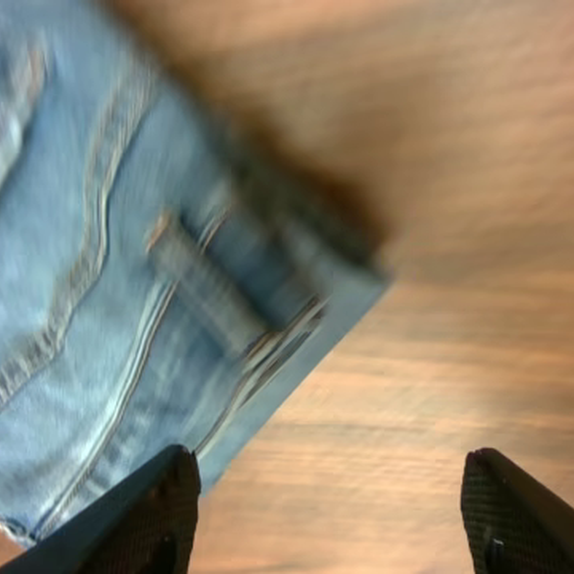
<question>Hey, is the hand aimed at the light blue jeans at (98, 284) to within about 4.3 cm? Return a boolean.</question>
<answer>false</answer>
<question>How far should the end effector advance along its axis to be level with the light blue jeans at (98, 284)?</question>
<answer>Estimated 13.4 cm.</answer>
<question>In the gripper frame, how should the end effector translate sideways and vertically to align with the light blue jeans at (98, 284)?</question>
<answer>Shift 10.2 cm to the left and 2.3 cm down.</answer>
